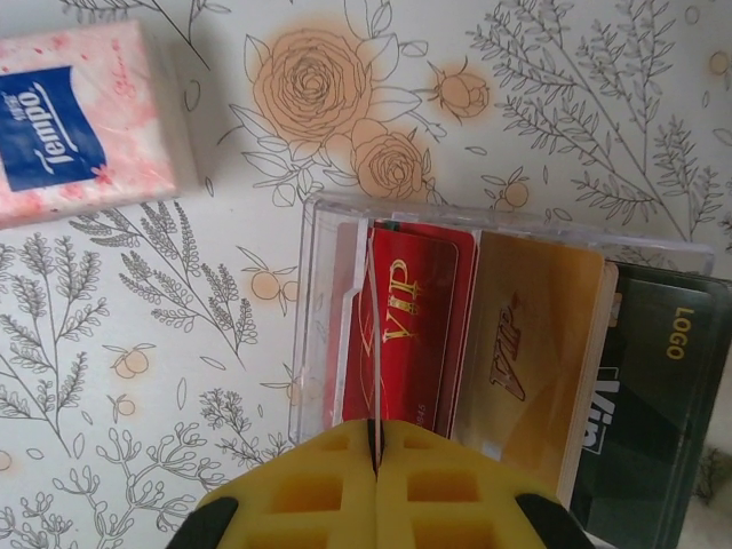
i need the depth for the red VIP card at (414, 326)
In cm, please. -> 14.3 centimetres
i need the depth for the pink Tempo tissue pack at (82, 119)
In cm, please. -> 13.2 centimetres
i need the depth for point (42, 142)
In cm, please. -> 13.2 centimetres
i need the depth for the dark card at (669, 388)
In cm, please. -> 12.9 centimetres
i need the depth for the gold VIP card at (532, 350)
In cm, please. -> 13.5 centimetres
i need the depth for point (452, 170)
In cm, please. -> 17.6 centimetres
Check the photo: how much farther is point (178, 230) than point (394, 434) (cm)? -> 8.6 centimetres
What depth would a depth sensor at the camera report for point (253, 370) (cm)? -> 18.3 centimetres
